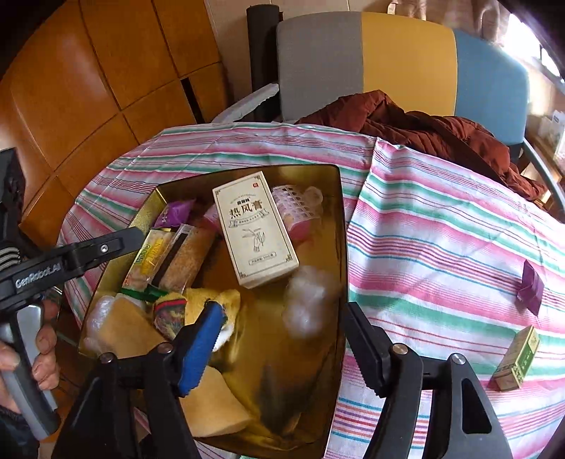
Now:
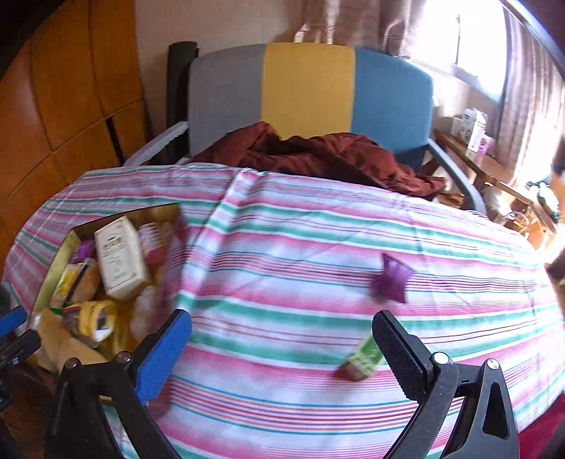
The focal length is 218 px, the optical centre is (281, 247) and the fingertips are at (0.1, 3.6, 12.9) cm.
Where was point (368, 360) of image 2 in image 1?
[520, 372]
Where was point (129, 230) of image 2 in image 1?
[269, 192]
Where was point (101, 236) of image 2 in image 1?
[222, 195]
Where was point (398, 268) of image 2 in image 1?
[538, 280]
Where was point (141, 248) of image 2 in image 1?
[282, 218]
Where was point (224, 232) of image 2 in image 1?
[378, 209]
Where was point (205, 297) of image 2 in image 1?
[371, 292]
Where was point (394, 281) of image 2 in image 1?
[536, 293]
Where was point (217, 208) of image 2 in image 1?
[366, 179]
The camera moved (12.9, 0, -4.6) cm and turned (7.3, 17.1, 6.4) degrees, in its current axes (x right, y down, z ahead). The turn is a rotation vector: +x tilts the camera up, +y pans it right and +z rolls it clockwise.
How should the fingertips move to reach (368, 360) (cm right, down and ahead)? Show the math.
In image 1: (520, 372)
Lens distortion: too large to triangulate
Estimated depth ≈ 17.4 cm
Right of the camera ≈ 8.2 cm
Down from the camera ≈ 10.7 cm
From the fingertips = (right, down, depth) − fingertips = (8.2, 10.7, 17.4) − (0.1, 3.6, 12.9) = (8.1, 7.1, 4.5) cm
Between the fingers? no
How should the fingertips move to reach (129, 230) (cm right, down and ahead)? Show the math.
In image 1: (269, 192)
Lens distortion: too large to triangulate
Estimated depth ≈ 24.1 cm
Right of the camera ≈ -20.5 cm
Down from the camera ≈ -2.3 cm
From the fingertips = (right, down, depth) − fingertips = (-20.5, -2.3, 24.1) − (0.1, 3.6, 12.9) = (-20.6, -5.9, 11.2) cm
Between the fingers? no
